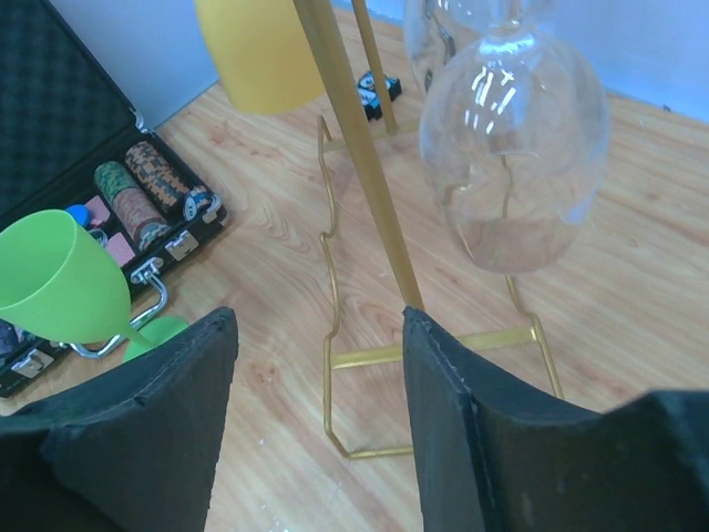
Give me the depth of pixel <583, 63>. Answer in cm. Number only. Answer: 15.9
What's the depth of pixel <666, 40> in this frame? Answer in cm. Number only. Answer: 42.9
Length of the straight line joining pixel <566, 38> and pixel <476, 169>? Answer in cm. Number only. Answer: 41.1
